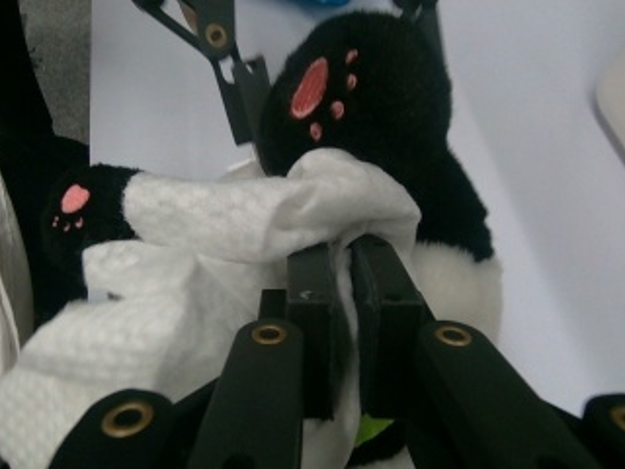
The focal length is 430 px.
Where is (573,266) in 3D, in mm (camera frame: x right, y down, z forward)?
(149, 18, 248)

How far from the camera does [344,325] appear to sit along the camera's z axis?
91 mm

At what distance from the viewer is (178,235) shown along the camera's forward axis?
0.323 ft

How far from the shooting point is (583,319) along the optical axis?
0.769 ft

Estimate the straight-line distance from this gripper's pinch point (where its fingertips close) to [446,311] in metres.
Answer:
0.04

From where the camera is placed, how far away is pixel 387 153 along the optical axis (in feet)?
0.41

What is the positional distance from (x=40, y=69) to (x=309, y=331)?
1.45 metres

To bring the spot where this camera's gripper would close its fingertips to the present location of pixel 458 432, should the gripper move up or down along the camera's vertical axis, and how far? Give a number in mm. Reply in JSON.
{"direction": "down", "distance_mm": 19}

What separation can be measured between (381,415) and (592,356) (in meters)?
0.20

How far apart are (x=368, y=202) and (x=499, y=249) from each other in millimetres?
183

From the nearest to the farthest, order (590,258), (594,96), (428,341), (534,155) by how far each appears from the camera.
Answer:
(428,341) < (590,258) < (534,155) < (594,96)

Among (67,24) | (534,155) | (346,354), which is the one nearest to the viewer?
(346,354)

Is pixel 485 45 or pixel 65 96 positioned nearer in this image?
pixel 485 45

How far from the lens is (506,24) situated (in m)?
0.33

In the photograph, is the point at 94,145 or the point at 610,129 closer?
the point at 94,145

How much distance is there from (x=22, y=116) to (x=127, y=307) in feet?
1.62

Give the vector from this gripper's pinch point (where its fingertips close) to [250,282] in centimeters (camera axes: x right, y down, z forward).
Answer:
(-1.9, 0.5, -1.0)

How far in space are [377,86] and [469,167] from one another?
17.7cm

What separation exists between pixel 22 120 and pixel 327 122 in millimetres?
492

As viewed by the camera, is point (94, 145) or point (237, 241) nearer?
point (237, 241)

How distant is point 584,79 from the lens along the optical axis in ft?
1.02

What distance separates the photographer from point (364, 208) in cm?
9.6

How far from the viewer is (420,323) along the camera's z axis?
0.245 feet

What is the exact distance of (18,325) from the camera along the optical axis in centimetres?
27.8

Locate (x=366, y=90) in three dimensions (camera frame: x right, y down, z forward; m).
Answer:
(0.015, -0.040, 0.119)

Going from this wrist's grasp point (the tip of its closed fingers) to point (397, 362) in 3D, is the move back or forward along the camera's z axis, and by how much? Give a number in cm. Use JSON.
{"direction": "back", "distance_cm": 3.7}

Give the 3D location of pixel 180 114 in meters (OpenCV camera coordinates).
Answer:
(-0.089, -0.081, 0.282)
